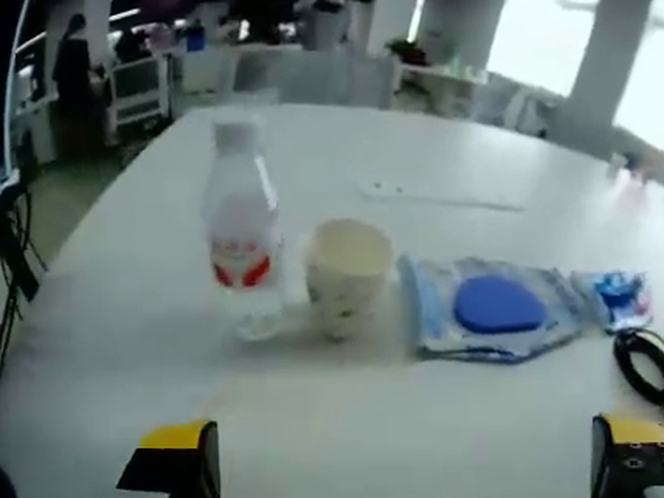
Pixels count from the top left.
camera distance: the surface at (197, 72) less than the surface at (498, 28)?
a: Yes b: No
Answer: b
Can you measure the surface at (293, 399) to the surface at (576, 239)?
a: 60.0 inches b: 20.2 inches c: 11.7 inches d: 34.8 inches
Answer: b
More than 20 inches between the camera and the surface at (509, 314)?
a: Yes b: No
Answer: b
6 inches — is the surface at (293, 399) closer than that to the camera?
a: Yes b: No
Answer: b
